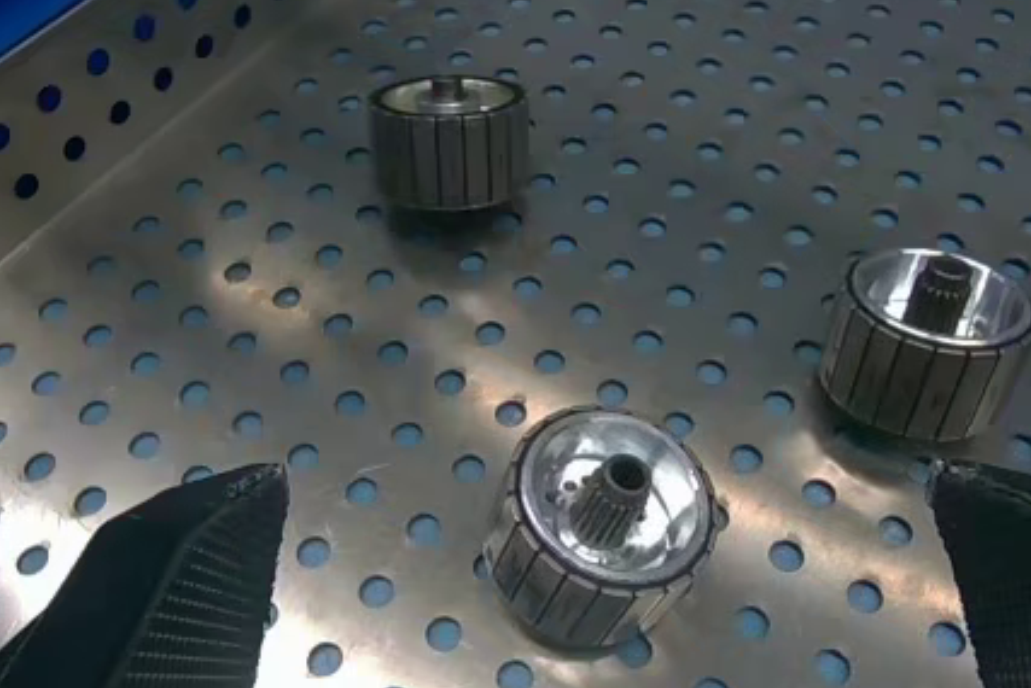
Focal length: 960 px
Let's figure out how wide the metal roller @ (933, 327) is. Approximately 1.5 in
